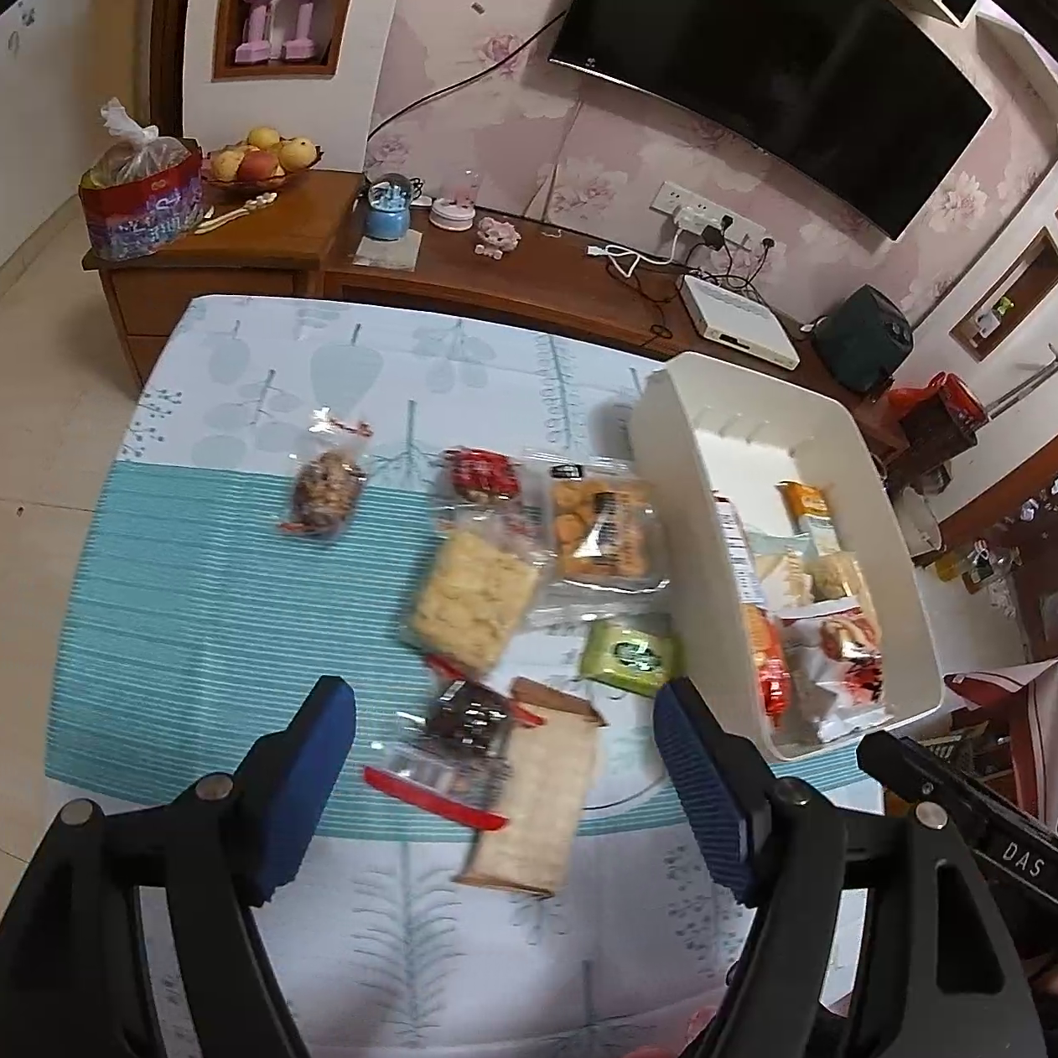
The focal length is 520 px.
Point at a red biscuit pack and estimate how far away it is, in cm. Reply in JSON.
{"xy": [765, 656], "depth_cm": 28.3}
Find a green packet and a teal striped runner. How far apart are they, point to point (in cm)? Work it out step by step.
Green packet: pixel (627, 652), depth ≈ 32.8 cm
Teal striped runner: pixel (182, 623), depth ≈ 27.6 cm
Difference in the image plane ≈ 28.2 cm
Depth difference = 32.8 - 27.6 = 5.2 cm
Total distance = √(difference in the image plane² + depth difference²) = √(28.2² + 5.2²) = 28.7 cm
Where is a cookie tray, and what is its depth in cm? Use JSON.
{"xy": [602, 531], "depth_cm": 34.3}
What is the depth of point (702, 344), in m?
1.078
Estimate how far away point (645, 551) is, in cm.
34.5
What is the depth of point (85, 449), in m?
0.930
